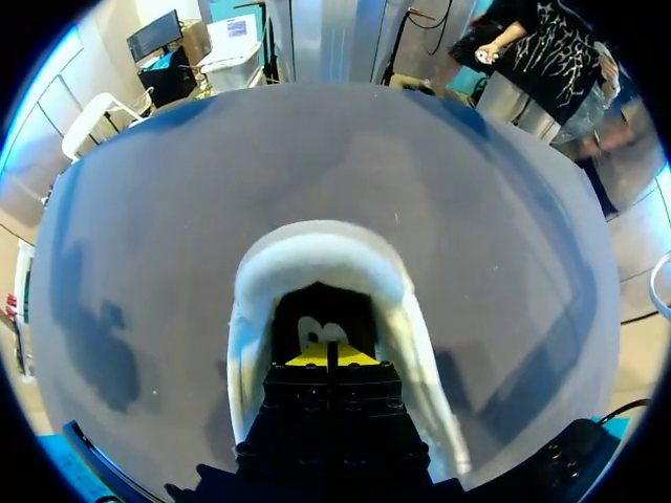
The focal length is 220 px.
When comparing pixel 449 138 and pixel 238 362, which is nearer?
pixel 238 362

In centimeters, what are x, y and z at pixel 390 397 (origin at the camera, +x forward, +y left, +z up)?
(6.7, -2.1, -5.2)

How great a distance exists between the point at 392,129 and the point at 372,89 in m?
0.096

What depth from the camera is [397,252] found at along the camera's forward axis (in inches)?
7.02

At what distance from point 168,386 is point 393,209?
0.265m

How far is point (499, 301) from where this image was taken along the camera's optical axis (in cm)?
16.9

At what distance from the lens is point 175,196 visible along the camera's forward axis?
0.186 metres

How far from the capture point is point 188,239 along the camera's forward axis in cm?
17.3

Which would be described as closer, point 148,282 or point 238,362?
point 238,362

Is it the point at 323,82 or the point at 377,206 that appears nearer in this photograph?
the point at 377,206

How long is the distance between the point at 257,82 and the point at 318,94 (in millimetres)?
1358

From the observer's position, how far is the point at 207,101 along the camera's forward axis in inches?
9.28

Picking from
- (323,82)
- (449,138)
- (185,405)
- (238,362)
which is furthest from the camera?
(323,82)

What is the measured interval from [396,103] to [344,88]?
0.249 ft

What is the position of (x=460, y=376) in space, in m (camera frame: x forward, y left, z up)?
(0.148, -0.110, -0.104)

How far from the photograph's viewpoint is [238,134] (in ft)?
0.693

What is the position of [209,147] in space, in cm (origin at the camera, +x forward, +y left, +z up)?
(20.6, 14.5, 12.7)

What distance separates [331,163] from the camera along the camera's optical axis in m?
0.201

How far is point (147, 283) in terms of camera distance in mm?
158

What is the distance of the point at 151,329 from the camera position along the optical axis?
0.146 meters

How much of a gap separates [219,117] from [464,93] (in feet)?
8.162

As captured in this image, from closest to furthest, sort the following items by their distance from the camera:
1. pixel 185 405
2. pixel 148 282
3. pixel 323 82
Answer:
pixel 185 405 < pixel 148 282 < pixel 323 82

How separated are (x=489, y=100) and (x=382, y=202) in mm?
995
